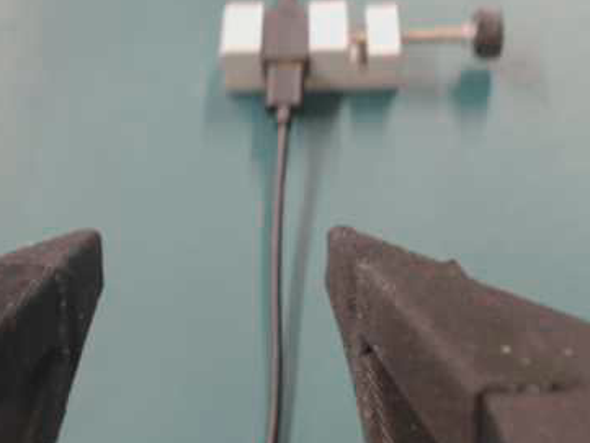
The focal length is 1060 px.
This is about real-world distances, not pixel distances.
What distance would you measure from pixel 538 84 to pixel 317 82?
8.3 centimetres

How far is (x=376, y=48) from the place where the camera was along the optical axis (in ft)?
1.312

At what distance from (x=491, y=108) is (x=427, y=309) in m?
0.305

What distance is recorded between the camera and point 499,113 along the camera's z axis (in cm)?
40.2

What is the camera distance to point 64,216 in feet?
1.243

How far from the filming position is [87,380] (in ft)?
1.094

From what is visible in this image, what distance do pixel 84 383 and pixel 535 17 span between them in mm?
234

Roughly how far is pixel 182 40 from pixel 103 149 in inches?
2.59

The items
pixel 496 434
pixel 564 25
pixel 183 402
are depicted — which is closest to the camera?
pixel 496 434

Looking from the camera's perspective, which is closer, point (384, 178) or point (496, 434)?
point (496, 434)

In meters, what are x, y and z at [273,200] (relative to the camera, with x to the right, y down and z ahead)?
(-0.008, -0.008, 0.376)

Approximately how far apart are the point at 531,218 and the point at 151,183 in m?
0.135

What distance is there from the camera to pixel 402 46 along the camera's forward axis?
16.82 inches

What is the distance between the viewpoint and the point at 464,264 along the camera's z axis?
1.173 feet

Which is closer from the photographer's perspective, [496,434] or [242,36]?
[496,434]

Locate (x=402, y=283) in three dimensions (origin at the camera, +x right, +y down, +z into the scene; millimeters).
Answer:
(12, 7, 120)

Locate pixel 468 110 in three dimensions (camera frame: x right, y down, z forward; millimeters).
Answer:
(64, -41, 403)

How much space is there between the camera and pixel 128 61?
430 millimetres

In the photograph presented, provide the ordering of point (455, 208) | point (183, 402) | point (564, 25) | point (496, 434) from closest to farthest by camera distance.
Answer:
point (496, 434) → point (183, 402) → point (455, 208) → point (564, 25)

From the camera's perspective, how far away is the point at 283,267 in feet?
1.179

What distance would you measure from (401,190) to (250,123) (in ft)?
0.214

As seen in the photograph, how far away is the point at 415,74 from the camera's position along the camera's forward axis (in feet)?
1.368

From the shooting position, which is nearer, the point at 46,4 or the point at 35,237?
the point at 35,237
